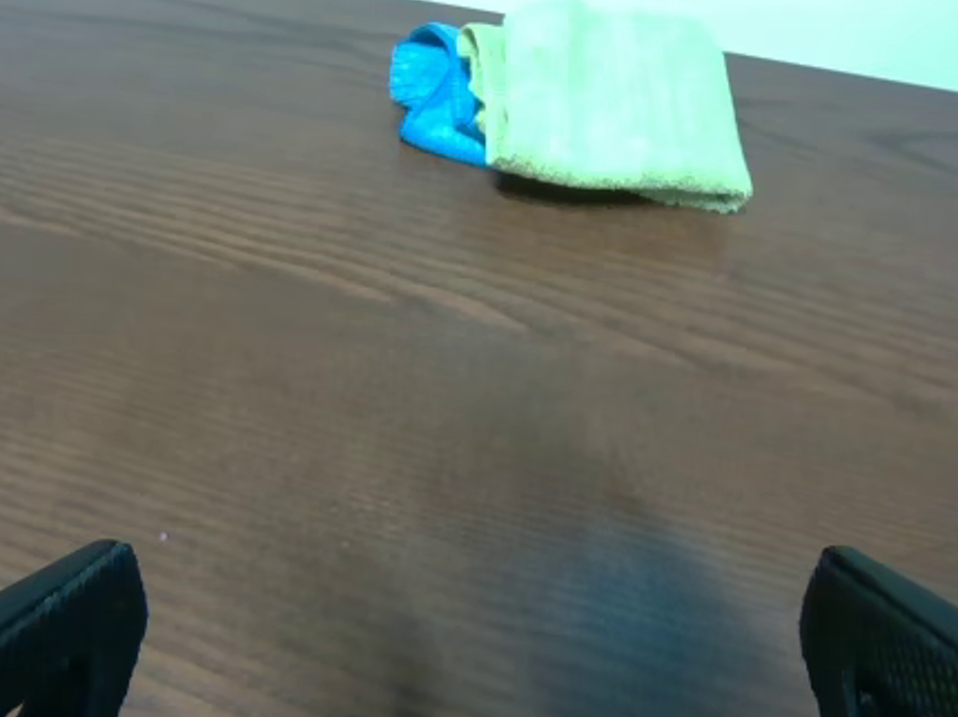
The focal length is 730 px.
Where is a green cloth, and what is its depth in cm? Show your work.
Pixel: (618, 101)
Endpoints: (472, 74), (735, 119)
Apparent size = sqrt((735 - 472)^2 + (119 - 74)^2) = 267 px
Physical size ≈ 14.5 cm
Distance = focal length * physical size / apparent size = 730 * 14.5 / 267 = 39.6 cm
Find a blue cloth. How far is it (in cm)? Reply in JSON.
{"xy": [435, 96], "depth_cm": 41.7}
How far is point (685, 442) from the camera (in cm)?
28.8
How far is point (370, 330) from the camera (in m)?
0.320
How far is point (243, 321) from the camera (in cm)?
31.9
